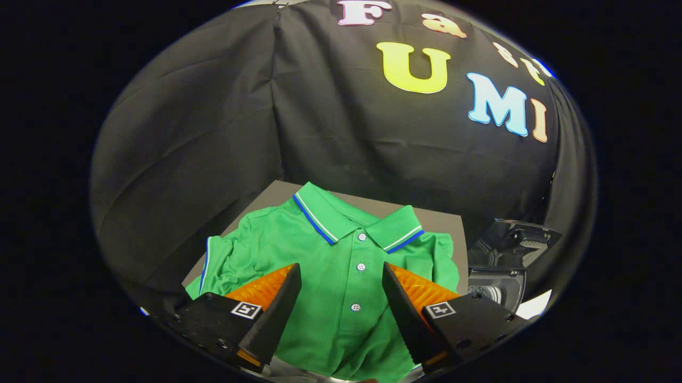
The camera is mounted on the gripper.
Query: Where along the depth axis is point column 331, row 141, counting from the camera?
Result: 76 cm
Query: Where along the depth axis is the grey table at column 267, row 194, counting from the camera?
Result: 35 cm
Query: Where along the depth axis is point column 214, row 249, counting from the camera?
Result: 18 cm
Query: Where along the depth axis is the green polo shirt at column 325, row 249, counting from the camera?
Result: 21 cm
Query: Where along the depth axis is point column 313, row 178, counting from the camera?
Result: 88 cm
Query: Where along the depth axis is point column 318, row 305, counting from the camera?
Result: 15 cm
